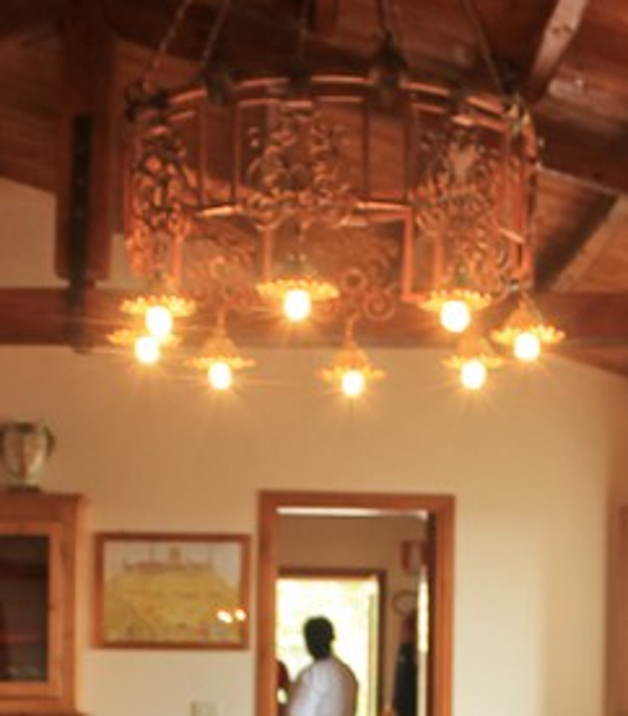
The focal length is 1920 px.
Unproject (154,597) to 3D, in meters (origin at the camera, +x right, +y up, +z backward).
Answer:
(-0.72, -1.09, -8.67)

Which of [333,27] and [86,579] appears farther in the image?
[86,579]

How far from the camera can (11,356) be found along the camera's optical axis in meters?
8.88

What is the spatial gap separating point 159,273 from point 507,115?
0.88m

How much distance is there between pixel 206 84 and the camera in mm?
3904

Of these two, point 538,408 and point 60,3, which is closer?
point 60,3

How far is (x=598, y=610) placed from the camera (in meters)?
8.88

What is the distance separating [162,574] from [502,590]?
5.15 feet

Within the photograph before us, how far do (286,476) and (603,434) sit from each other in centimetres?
150

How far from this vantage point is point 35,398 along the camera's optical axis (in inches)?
348

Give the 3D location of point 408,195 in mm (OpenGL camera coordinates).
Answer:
(192, 327, -3922)

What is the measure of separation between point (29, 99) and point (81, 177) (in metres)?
1.88

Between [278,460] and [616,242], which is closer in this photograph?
[616,242]

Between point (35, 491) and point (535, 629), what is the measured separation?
7.82 feet

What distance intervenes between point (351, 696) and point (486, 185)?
5.22 metres

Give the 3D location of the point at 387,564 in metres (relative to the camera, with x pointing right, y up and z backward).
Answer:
(0.50, -1.40, -12.95)

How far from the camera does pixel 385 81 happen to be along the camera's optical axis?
12.3ft

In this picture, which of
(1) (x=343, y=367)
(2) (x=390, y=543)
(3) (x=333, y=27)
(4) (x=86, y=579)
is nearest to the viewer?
(1) (x=343, y=367)

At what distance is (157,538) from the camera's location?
8714mm

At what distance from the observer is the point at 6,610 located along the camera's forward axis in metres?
8.42

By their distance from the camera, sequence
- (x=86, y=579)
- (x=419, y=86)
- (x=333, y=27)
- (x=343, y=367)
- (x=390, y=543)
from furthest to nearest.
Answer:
(x=390, y=543) > (x=86, y=579) > (x=333, y=27) > (x=343, y=367) > (x=419, y=86)

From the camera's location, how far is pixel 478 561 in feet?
29.0

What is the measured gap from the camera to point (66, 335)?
626 centimetres
